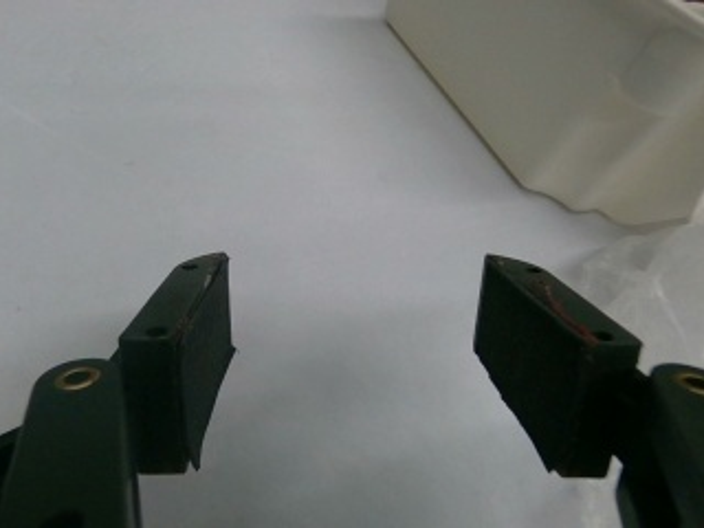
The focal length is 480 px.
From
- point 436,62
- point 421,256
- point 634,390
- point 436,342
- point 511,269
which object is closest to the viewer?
point 634,390

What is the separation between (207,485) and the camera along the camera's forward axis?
0.343 ft

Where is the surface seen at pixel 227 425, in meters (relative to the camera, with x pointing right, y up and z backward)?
(-0.030, -0.039, -0.114)

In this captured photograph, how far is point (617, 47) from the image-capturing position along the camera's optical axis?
15.2 cm

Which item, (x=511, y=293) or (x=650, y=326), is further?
(x=650, y=326)

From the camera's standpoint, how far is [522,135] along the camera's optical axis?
197 mm

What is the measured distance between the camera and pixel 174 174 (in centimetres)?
16.0

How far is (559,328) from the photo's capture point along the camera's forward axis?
0.250 ft

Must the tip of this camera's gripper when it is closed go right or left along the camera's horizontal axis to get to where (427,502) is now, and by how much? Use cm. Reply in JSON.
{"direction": "right", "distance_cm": 1.9}

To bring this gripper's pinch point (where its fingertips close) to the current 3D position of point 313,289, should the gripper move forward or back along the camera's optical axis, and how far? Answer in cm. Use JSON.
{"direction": "forward", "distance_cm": 3.2}

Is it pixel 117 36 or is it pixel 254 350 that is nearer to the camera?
pixel 254 350

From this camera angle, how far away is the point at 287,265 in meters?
0.149

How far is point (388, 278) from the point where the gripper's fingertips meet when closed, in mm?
44

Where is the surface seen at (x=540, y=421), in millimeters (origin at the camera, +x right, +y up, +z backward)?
(30, -26, -81)

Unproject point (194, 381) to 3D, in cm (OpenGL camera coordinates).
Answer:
(-2.4, -1.8, -7.0)

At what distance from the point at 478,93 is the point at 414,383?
140mm

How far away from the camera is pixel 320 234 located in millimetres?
161

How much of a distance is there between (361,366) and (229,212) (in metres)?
0.067

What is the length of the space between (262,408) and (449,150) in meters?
0.140

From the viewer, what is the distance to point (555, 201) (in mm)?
206

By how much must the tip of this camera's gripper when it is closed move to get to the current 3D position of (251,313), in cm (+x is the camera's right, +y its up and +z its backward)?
(-2.8, -0.7, -2.1)

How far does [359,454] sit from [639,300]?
0.399ft

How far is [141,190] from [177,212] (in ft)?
0.049

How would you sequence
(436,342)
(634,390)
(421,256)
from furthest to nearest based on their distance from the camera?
1. (421,256)
2. (436,342)
3. (634,390)

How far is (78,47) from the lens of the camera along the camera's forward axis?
19.0cm

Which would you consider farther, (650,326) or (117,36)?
(117,36)

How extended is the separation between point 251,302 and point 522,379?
78mm
